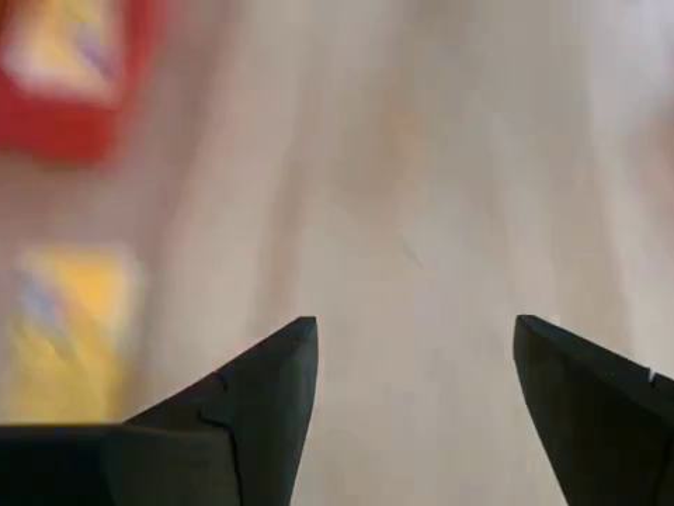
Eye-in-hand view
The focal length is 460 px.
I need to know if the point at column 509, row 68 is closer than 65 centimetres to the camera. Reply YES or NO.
YES
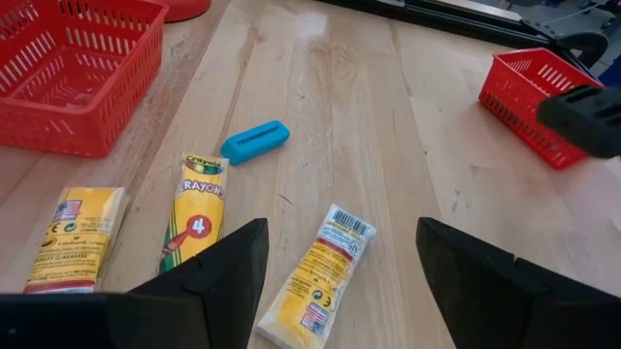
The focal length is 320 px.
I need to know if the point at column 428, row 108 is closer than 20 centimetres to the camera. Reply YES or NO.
NO
